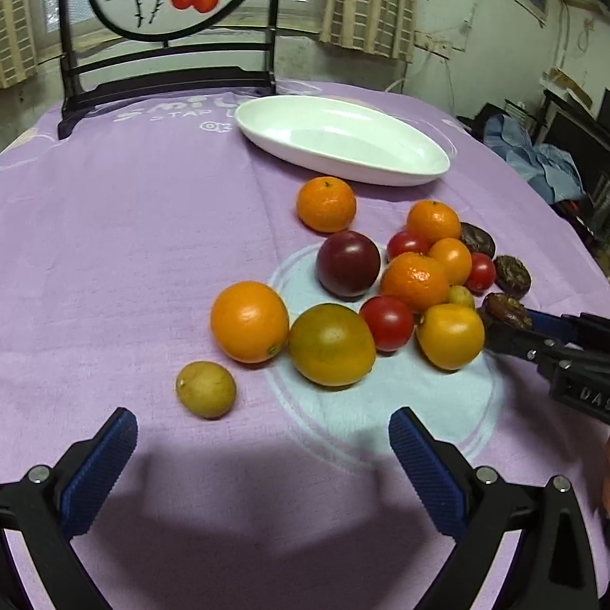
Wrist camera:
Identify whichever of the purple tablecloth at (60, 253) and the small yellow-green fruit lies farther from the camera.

the purple tablecloth

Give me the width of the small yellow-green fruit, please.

roughly 2.7 cm

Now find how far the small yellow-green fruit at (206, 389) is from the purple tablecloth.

roughly 16.2 cm

